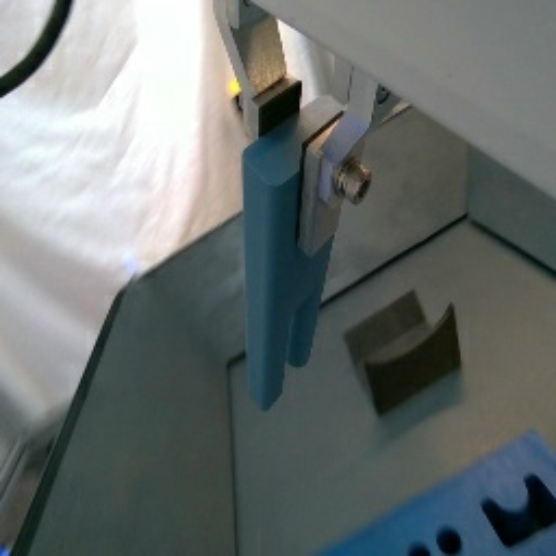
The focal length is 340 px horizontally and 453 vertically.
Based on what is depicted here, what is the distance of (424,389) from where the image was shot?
17.29 inches

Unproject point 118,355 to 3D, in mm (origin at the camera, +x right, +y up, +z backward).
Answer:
(-236, -86, -522)

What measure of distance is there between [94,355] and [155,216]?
0.936ft

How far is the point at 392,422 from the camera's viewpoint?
42.9 centimetres

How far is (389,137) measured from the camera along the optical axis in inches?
26.94

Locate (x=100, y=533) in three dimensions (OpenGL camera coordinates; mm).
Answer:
(-174, -193, -343)

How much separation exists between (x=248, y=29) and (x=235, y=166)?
26.41 inches

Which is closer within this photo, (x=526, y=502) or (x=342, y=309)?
(x=526, y=502)

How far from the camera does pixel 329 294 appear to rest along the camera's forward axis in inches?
25.10

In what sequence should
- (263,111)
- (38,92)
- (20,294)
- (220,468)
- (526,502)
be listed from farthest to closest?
(20,294) > (38,92) > (220,468) > (526,502) > (263,111)

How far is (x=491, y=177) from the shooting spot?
59.1 cm

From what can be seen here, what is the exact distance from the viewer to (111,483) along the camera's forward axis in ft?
1.257

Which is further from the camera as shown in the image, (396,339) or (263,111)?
(396,339)

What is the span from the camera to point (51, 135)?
2.223ft

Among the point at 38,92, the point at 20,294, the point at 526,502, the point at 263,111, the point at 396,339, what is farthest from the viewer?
the point at 20,294

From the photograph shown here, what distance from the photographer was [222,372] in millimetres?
622

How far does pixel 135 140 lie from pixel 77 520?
1.791 feet

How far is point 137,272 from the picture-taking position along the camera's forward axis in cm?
76.3

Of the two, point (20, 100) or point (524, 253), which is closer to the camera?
point (524, 253)

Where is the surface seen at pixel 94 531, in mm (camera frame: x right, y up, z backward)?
(-179, -191, -341)

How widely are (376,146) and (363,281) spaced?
0.213 m

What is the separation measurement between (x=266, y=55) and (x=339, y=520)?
1.232 ft

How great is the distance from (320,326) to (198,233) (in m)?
0.325
